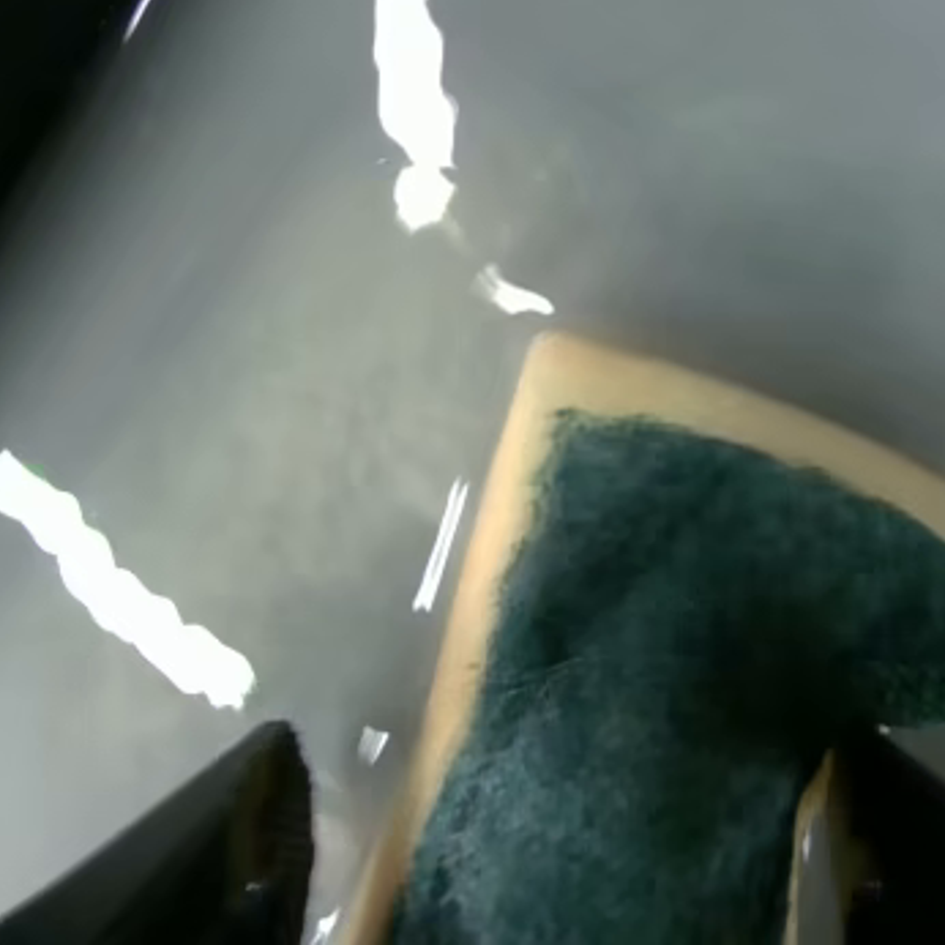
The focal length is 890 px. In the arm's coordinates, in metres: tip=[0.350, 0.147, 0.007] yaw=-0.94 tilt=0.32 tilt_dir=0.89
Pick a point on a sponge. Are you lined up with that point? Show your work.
Sponge: at (706, 648)
Going straight down, the gripper lands at: (559, 769)
Offset right in the picture: about 0.015 m
Offset up in the picture: about 0.019 m
Picture right, in the arm's axes = (cos(yaw), sin(yaw)) = (cos(-0.94), sin(-0.94)) = (0.590, -0.808)
Picture up, in the arm's axes = (-sin(yaw), cos(yaw)) = (0.808, 0.590)
Move = offset right * picture right + offset up * picture up = 0.015 * (0.590, -0.808) + 0.019 * (0.808, 0.590) = (0.024, -0.001) m
Target = tip + move = (0.350, 0.147) + (0.024, -0.001) = (0.374, 0.146) m
Distance to move = sqrt(0.024^2 + (-0.001)^2) = 0.024 m
Lined up (within 0.02 m)? 0.024 >= 0.02, so no
